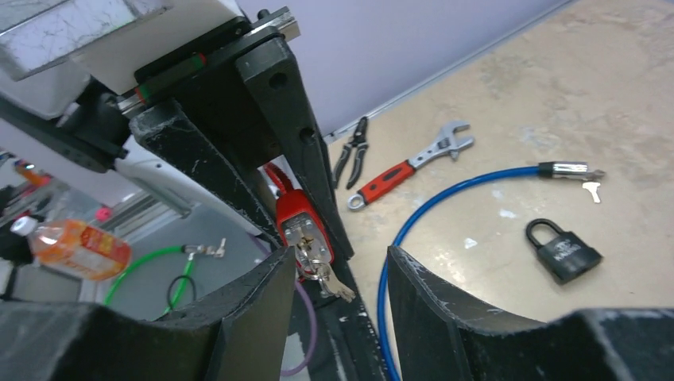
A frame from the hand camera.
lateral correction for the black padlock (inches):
right by 11.0
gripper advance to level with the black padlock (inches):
6.0
